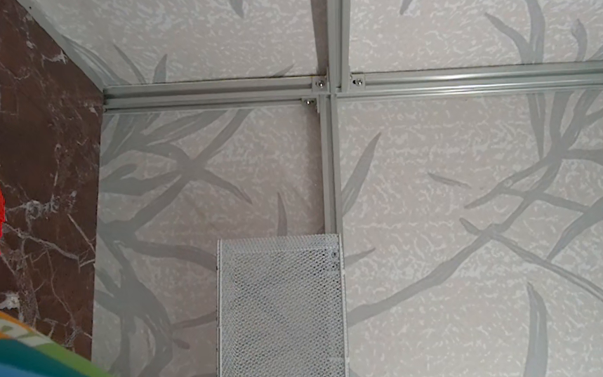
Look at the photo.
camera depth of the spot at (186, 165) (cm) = 84.5
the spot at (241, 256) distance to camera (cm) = 72.5
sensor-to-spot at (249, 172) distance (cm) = 83.3
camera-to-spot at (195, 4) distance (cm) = 69.5
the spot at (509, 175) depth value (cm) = 79.5
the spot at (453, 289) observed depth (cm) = 74.5
